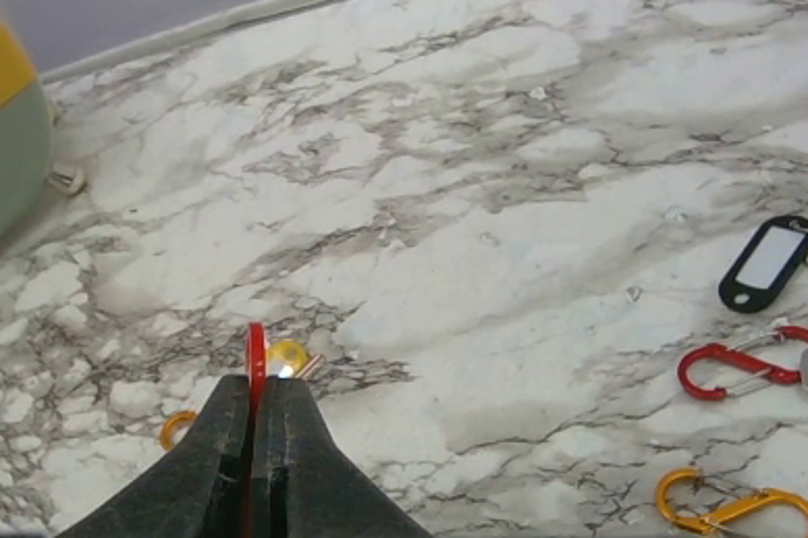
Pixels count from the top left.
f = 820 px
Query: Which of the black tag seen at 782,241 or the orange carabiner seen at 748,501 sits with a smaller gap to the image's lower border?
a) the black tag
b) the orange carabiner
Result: b) the orange carabiner
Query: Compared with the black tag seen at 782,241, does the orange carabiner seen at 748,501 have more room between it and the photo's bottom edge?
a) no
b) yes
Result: a) no
